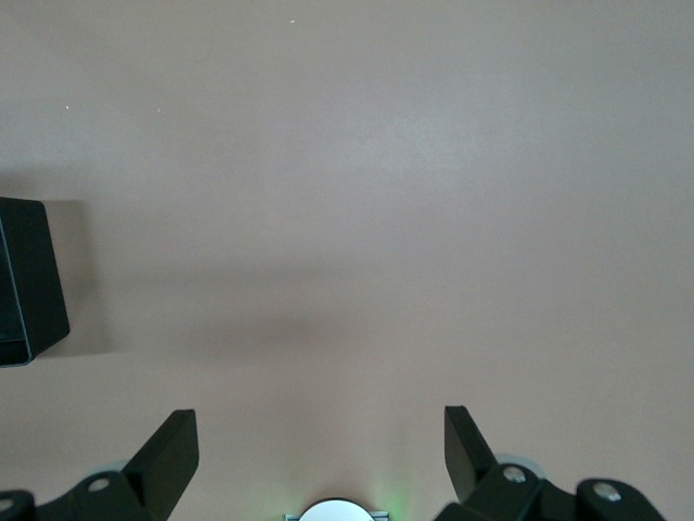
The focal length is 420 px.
The box located at (27,282) and the surface at (568,359) differ in depth, and the closer of them is the box located at (27,282).
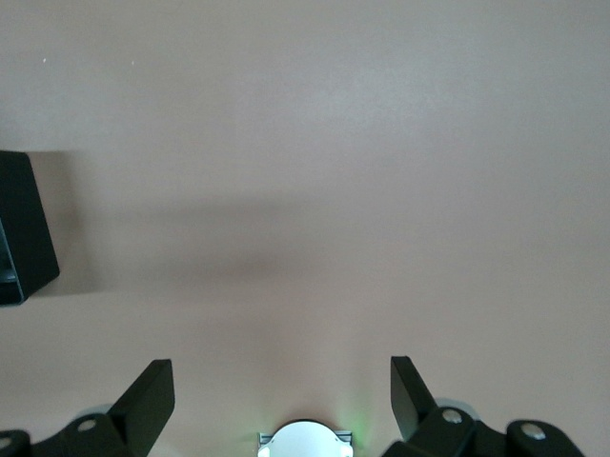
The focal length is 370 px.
The surface at (95,441) and the surface at (304,336) differ in depth, and the closer of them is the surface at (95,441).
